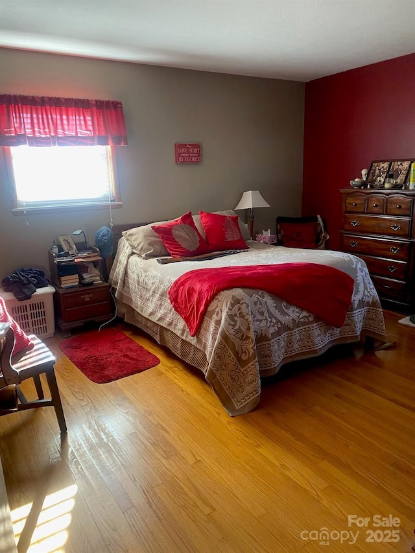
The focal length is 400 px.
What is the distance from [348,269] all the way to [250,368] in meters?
1.14

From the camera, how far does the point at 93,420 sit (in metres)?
2.34

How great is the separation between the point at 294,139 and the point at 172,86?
5.75ft

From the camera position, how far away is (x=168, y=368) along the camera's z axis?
294cm

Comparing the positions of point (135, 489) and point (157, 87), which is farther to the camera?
point (157, 87)

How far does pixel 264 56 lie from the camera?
3.79 m

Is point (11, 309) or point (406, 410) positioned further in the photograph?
point (11, 309)

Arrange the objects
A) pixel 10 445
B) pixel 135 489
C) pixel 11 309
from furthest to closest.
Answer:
pixel 11 309 → pixel 10 445 → pixel 135 489

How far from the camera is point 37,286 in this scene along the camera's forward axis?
11.3 feet

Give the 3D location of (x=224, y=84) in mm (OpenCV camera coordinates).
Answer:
(189, -2106, 4426)

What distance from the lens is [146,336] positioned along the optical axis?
356 cm

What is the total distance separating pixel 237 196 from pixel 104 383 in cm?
284

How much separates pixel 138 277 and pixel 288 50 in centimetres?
242

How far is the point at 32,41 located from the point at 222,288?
250 cm

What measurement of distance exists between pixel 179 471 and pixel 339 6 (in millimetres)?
2994

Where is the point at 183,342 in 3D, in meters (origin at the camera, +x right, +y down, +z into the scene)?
(-0.17, 0.47, 2.88)

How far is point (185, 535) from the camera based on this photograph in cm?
157

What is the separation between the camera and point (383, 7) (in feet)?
8.82

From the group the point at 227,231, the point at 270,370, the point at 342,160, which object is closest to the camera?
the point at 270,370

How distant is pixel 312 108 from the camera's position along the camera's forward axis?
4.93 m

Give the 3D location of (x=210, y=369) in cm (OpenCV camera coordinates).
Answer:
(2, 55, 239)

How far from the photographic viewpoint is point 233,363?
237 centimetres
